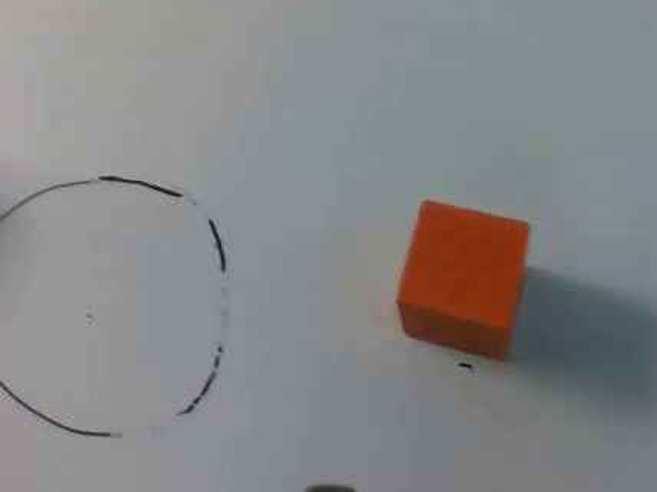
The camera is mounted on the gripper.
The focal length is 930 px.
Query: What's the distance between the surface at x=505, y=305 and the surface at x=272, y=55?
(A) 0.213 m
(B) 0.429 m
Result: (A)
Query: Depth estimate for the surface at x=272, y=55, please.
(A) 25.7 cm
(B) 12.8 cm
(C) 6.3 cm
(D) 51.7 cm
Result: (D)
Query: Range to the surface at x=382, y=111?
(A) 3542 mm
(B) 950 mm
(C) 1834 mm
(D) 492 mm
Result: (D)
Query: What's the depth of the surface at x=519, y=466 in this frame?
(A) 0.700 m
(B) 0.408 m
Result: (B)
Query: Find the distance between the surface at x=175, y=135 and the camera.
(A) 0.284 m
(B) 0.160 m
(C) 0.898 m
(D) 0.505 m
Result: (D)
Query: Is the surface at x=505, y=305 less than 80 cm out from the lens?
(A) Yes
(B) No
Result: (A)
